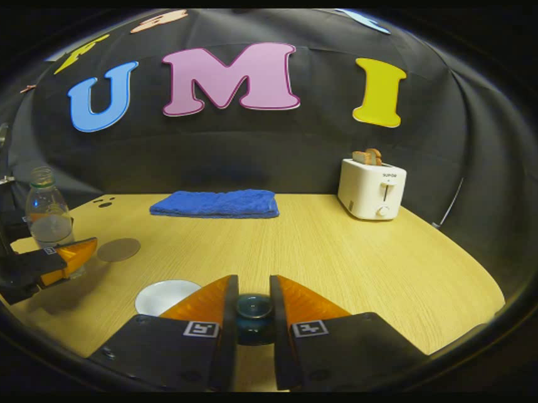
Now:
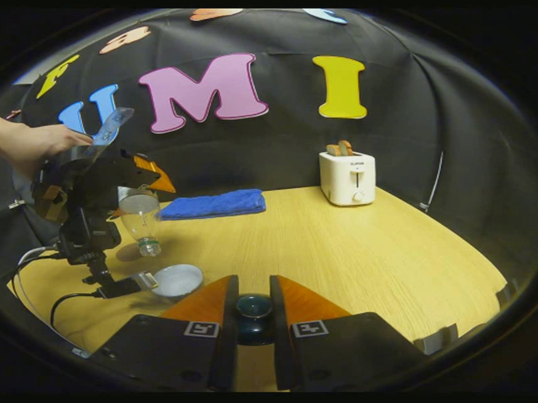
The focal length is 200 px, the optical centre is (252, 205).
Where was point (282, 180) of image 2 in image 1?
[297, 184]
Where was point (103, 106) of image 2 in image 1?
[117, 83]
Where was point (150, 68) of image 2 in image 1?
[179, 48]
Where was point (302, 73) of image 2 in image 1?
[342, 72]
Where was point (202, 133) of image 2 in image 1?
[220, 121]
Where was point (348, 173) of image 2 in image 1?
[378, 185]
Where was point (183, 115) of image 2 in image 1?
[203, 99]
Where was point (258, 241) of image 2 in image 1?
[270, 251]
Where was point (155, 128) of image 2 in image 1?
[168, 110]
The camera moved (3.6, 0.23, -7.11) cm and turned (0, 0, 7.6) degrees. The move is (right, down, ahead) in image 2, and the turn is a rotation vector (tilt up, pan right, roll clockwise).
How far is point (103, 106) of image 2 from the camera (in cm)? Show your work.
In image 1: (117, 83)
Lens distortion: too large to triangulate
Depth by eye ≈ 54.0 cm
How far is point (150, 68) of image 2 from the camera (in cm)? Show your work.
In image 1: (179, 48)
Lens distortion: too large to triangulate
Depth by eye ≈ 50.0 cm
